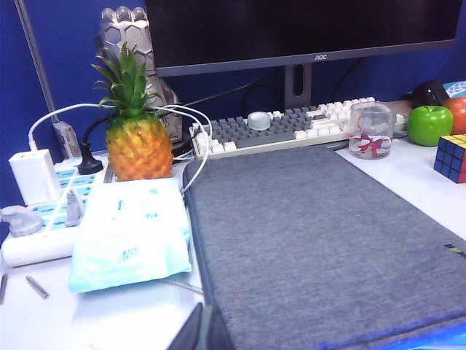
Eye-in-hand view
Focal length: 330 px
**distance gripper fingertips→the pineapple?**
440mm.

